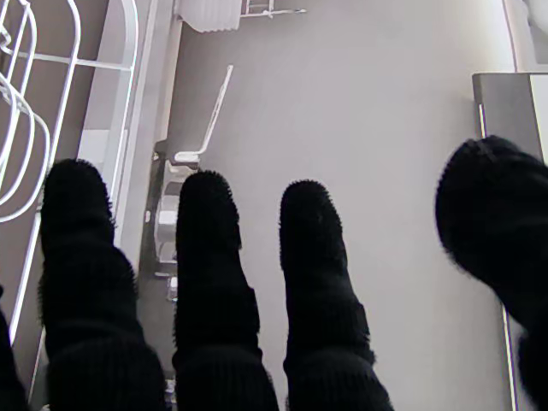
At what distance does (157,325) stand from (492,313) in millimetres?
309

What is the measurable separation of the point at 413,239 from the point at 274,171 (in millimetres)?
159

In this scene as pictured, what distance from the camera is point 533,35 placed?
60.7 cm

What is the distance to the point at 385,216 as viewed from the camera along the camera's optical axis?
0.52 metres

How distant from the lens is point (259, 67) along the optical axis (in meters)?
0.59

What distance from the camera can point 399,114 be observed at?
569mm

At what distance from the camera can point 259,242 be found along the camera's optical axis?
1.646 ft

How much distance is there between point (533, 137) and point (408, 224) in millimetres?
155

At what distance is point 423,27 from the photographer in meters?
0.61

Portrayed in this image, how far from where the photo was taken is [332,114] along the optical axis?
570 mm

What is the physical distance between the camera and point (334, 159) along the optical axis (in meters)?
0.55

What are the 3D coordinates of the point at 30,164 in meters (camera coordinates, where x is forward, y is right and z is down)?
(0.351, -0.197, -0.032)

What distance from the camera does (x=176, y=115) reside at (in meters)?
0.53

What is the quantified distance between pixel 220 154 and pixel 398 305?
0.25 meters

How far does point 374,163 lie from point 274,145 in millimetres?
112

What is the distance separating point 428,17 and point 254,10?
222 millimetres

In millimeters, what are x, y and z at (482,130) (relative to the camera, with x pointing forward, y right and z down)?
(553, 222, -84)

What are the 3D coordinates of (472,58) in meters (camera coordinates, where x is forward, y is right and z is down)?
(0.598, 0.233, -0.179)
